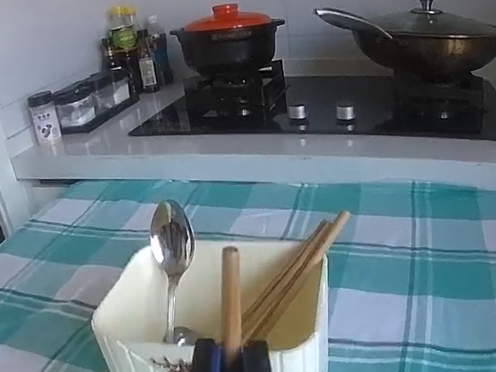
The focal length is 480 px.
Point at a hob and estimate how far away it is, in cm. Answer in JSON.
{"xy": [335, 113], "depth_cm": 86.9}
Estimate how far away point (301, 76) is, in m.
1.177
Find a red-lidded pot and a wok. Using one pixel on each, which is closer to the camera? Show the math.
Red-lidded pot: pixel (227, 39), depth: about 90.6 cm
Wok: pixel (429, 44), depth: about 72.7 cm
Depths: 72.7 < 90.6
Closer to the camera: wok
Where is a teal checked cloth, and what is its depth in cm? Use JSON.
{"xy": [452, 278], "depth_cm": 49.9}
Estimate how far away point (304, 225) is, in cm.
64.3
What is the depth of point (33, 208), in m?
0.986
